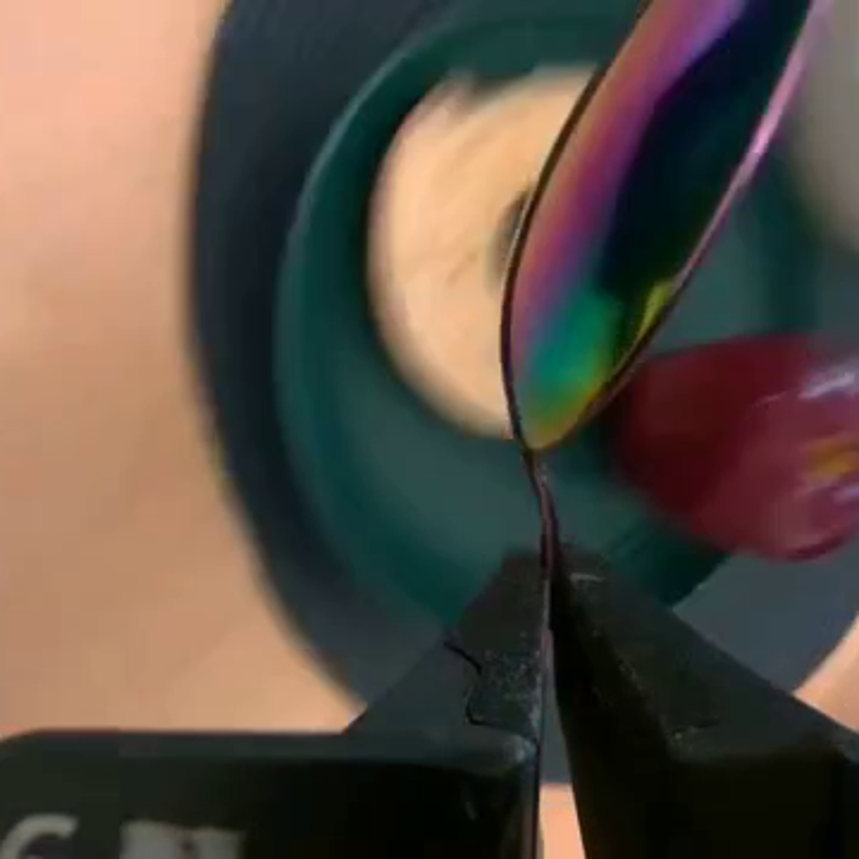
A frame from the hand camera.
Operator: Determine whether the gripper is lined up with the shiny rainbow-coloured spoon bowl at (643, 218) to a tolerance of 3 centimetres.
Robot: no
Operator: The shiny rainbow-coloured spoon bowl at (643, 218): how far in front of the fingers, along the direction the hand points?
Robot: Around 0.7 centimetres to go.
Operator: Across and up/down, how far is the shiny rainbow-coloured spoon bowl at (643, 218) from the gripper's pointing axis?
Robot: Move the gripper 1.2 centimetres to the right and 4.8 centimetres up.
